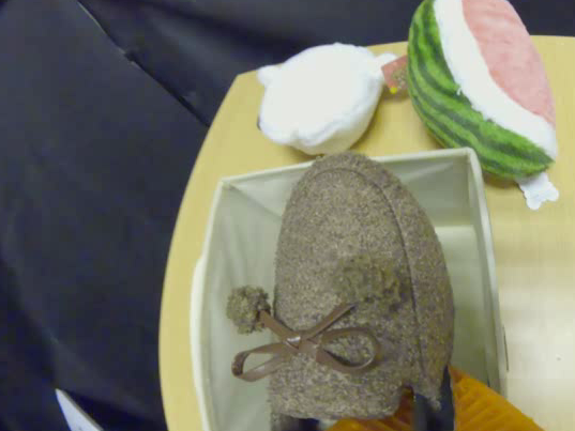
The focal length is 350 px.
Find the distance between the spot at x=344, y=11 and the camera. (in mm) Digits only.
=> 532
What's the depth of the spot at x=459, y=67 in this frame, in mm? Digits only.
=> 247
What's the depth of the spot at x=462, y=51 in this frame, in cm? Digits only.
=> 24.7
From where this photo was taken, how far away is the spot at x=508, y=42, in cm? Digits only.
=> 24.2
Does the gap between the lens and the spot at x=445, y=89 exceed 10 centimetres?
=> Yes.
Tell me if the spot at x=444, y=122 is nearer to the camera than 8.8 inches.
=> No.
